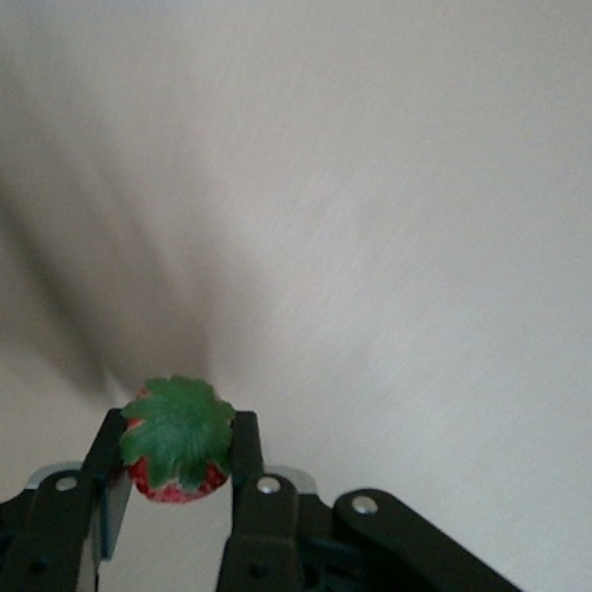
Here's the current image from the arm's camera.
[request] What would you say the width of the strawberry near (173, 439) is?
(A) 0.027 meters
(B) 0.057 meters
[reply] A
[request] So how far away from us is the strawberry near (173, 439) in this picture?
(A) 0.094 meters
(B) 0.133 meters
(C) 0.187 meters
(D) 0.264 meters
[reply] B
